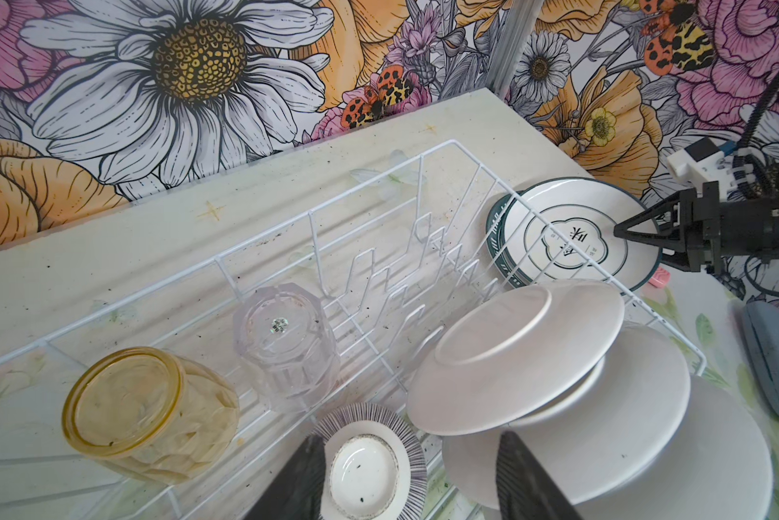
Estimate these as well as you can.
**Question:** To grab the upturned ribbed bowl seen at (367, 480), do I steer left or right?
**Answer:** That's left.

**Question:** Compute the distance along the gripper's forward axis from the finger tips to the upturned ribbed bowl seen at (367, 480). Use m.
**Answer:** I'd say 0.081 m.

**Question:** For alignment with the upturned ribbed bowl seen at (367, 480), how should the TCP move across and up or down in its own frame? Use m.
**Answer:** The gripper should go 0.030 m to the left and 0.140 m down.

